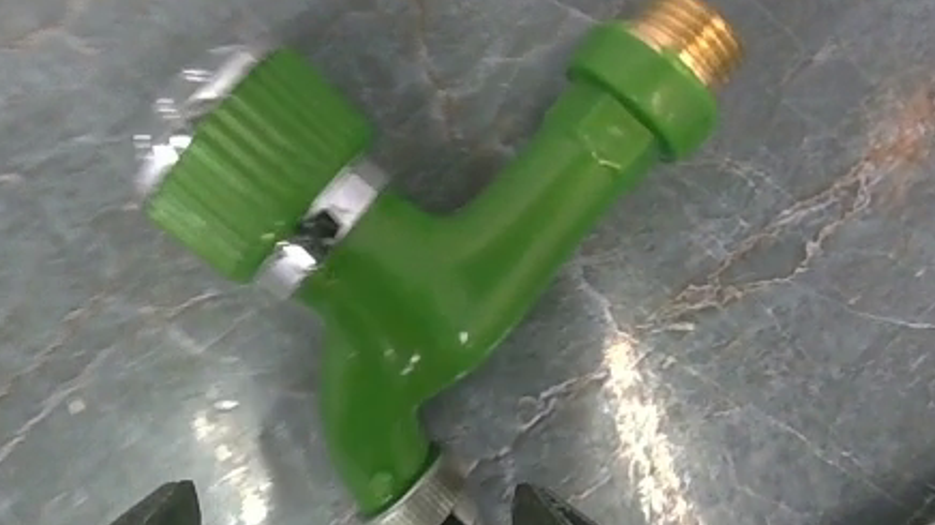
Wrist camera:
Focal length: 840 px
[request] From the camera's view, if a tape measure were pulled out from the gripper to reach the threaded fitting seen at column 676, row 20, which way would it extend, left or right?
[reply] Right
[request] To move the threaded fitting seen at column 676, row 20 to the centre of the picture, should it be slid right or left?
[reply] Left
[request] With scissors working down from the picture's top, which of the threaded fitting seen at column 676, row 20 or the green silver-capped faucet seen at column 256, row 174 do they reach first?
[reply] The threaded fitting
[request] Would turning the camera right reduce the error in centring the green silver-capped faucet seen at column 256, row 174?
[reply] No
